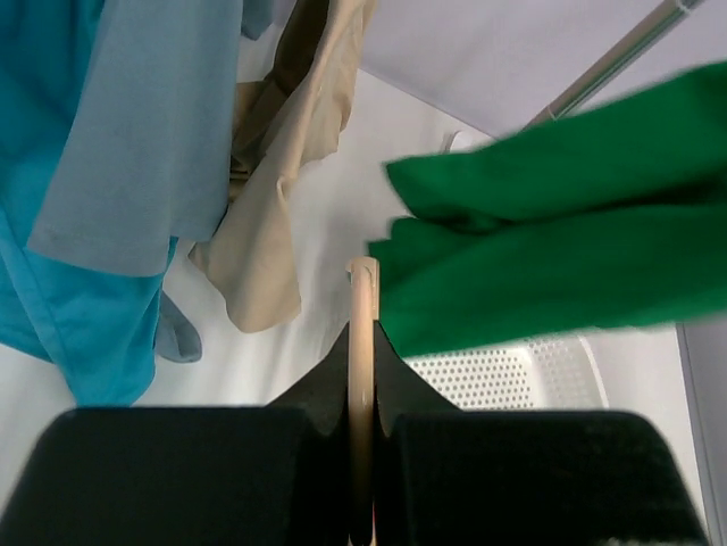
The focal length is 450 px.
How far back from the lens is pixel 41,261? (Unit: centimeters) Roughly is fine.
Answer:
approx. 37 cm
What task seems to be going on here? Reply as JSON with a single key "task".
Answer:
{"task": "sorting or handling laundry"}
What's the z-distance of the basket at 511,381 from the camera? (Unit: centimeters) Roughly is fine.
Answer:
approx. 62 cm
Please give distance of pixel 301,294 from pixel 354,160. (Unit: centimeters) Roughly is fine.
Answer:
approx. 22 cm
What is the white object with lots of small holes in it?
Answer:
It looks like a plastic laundry basket.
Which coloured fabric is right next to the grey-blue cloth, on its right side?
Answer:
A beige or tan piece of fabric is next to the grey-blue cloth.
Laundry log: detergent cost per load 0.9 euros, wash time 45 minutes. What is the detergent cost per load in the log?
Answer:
The detergent cost per load is 0.9 euros.
